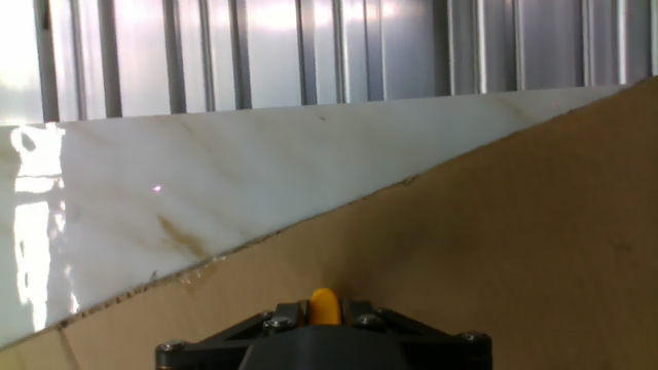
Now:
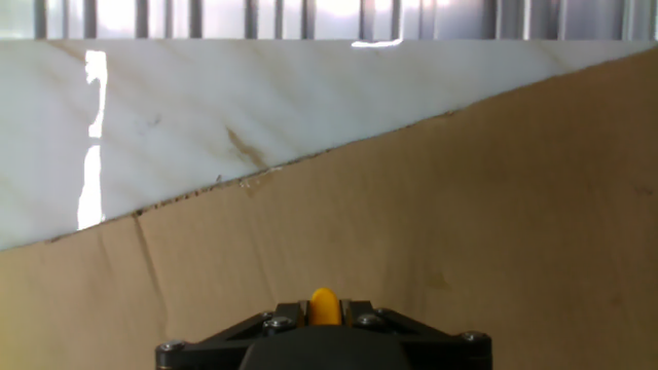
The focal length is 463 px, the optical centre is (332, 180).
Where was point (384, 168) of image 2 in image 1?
[342, 247]
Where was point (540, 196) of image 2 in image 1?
[517, 265]
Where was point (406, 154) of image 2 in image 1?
[365, 230]
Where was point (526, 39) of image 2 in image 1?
[484, 93]
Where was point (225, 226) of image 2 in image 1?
[166, 331]
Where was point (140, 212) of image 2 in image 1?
[65, 323]
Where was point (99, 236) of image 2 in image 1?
[18, 355]
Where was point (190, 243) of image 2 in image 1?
[126, 354]
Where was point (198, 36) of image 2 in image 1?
[118, 115]
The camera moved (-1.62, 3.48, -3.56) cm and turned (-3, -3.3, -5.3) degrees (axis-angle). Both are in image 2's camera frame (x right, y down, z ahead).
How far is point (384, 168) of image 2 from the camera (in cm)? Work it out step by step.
Same point in image 1: (342, 247)
Lens distortion: small
Without the rotation = (342, 247) rotated by (3, 3.3, 5.3) degrees = (363, 224)
Parallax in y = 224 - 168 = 56 px
Pixels from centre = 224 - 180 = 44 px
Depth = (focal length * move down - pixels from centre * move ahead) / parallax = (463 * 3.48 - 44 * (-3.56)) / 56 = (1611.24 - (-156.64)) / 56 = 1767.88 / 56 = 31.6 cm
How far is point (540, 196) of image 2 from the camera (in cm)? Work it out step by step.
Same point in image 1: (517, 265)
Lens distortion: small
Without the rotation = (517, 265) rotated by (3, 3.3, 5.3) degrees = (539, 260)
Parallax in y = 260 - 196 = 64 px
Pixels from centre = 260 - 180 = 80 px
Depth = (focal length * move down - pixels from centre * move ahead) / parallax = (463 * 3.48 - 80 * (-3.56)) / 64 = (1611.24 - (-284.8)) / 64 = 1896.04 / 64 = 29.6 cm
